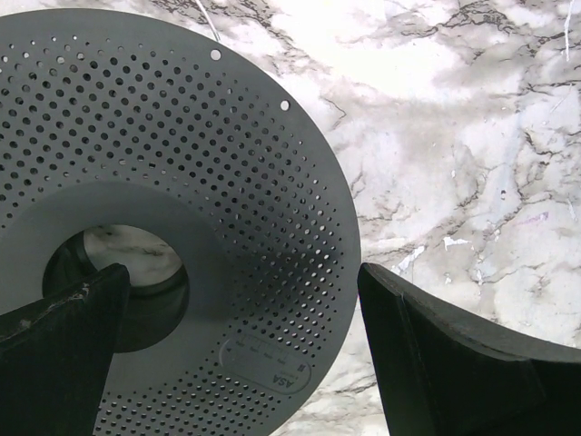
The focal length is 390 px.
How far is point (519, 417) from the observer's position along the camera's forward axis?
62 millimetres

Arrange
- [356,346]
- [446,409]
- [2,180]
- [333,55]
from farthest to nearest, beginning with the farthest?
[356,346] > [333,55] > [2,180] > [446,409]

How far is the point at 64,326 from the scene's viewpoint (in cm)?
9.5

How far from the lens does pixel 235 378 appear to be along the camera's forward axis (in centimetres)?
17.0

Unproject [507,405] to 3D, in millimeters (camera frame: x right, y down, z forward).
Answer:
(34, 30, 64)

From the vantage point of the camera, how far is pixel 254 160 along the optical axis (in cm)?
14.7

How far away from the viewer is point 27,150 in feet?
0.418

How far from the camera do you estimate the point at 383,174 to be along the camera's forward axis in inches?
9.20

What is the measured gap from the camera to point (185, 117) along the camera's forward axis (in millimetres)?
137

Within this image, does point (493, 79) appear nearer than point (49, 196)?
No

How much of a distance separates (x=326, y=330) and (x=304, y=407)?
12.3 cm

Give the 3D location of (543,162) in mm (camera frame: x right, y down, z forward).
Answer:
(159, -35, 258)

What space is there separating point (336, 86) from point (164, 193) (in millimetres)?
117

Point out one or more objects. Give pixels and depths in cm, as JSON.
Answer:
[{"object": "marble worktop", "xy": [511, 136], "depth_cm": 24.7}, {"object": "black perforated spool", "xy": [148, 136], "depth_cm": 13.5}]

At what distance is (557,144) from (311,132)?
0.193m

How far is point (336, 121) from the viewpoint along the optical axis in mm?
218

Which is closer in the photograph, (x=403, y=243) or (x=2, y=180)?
(x=2, y=180)

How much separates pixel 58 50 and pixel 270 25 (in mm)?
107
